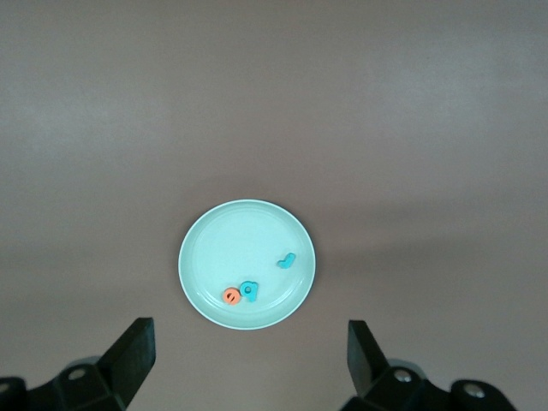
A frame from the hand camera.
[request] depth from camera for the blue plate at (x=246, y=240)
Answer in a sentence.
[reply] The camera sees the blue plate at (x=246, y=240) at a depth of 499 millimeters.
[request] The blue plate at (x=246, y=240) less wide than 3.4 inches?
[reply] no
